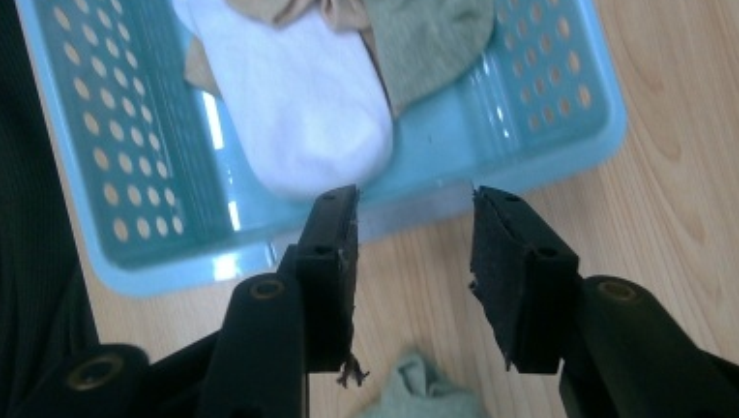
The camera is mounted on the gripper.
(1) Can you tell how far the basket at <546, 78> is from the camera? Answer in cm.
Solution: Close to 19.7 cm.
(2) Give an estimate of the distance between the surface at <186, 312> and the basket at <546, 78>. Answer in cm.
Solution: My estimate is 22.6 cm.
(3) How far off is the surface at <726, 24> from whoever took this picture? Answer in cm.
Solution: Somewhere near 24.8 cm.
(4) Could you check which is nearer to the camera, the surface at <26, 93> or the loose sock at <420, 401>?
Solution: The loose sock at <420, 401>, I think.
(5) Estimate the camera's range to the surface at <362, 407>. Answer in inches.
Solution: Close to 9.4 in.
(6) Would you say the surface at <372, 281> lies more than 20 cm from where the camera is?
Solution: yes
